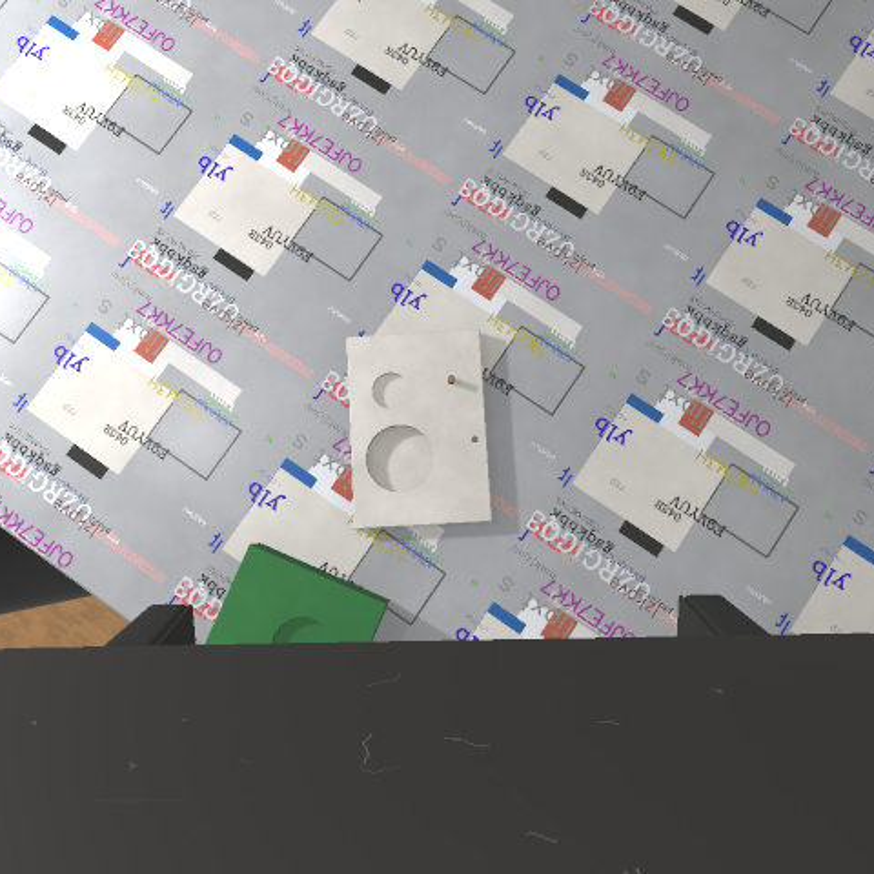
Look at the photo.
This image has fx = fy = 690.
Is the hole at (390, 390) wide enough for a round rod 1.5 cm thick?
Yes

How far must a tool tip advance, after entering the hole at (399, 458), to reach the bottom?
Roughly 0.7 cm

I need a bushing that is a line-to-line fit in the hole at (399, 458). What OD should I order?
Roughly 4.7 cm

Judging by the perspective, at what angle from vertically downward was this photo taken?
Roughly 7°

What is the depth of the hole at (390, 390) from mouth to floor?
Roughly 0.4 cm

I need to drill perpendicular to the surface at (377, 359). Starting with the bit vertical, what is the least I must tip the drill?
Roughly 0°

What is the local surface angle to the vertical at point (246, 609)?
Roughly 90°

